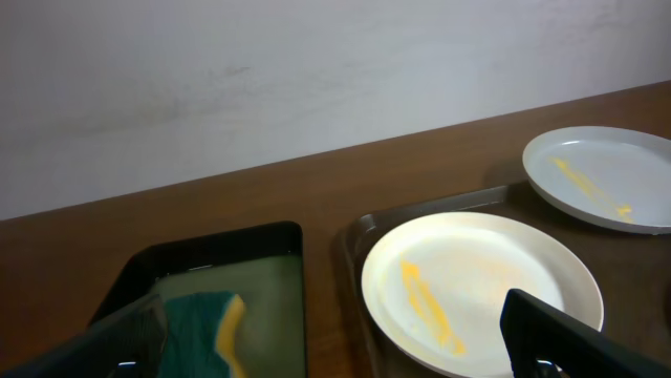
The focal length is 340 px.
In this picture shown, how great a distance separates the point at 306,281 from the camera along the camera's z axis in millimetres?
347

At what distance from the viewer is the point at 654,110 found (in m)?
0.58

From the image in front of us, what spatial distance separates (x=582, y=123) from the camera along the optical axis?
0.58 m

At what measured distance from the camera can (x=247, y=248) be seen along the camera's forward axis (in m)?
0.38

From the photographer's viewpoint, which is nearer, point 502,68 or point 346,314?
point 346,314

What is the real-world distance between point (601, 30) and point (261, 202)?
68.7 cm

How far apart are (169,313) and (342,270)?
0.540ft

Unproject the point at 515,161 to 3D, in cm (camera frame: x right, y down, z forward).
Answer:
(26.3, -4.2, 49.8)

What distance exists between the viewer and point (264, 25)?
52.5 cm

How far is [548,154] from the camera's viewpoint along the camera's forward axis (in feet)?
1.45

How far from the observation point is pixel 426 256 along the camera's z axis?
34.8 centimetres

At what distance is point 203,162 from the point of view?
24.00 inches

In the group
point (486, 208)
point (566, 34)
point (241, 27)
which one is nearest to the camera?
point (486, 208)

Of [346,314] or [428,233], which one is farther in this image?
[428,233]

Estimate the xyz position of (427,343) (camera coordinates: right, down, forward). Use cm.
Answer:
(7.1, 12.1, 26.7)

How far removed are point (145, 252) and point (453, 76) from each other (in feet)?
1.83

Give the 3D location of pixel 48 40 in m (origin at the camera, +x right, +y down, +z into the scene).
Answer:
(-0.417, -0.216, 0.488)

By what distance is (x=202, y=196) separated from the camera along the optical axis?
1.820 ft

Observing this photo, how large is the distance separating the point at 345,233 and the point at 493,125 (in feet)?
1.30

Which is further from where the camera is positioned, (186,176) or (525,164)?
(186,176)

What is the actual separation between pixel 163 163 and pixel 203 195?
11.5 cm

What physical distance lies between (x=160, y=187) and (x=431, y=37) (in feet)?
1.78

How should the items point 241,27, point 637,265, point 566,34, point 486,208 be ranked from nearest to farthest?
1. point 637,265
2. point 486,208
3. point 241,27
4. point 566,34
